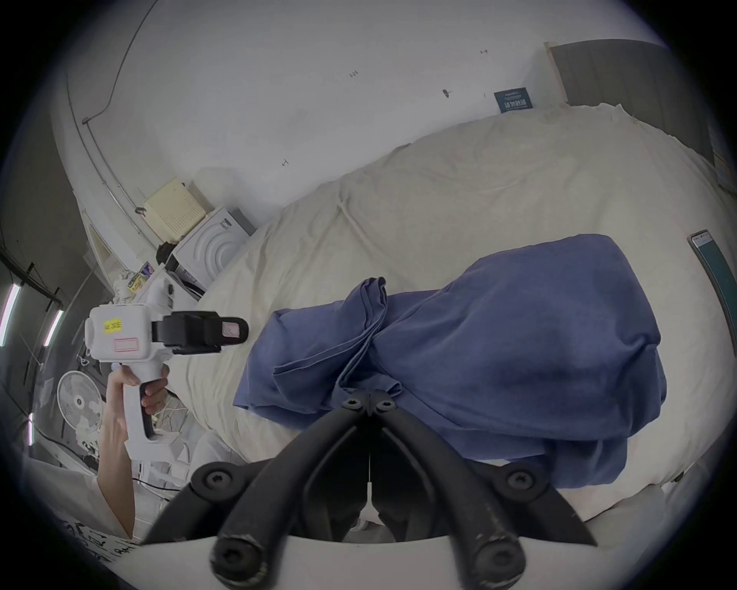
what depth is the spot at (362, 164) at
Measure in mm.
Maybe 1049 mm.

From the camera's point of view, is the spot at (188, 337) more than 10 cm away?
yes

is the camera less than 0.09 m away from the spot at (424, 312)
no

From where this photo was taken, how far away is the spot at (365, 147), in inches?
The camera is 38.2 in from the spot at (365, 147).

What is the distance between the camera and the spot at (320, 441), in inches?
Roughly 2.5 in.

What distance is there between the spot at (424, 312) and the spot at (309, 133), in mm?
Just about 1245 mm.

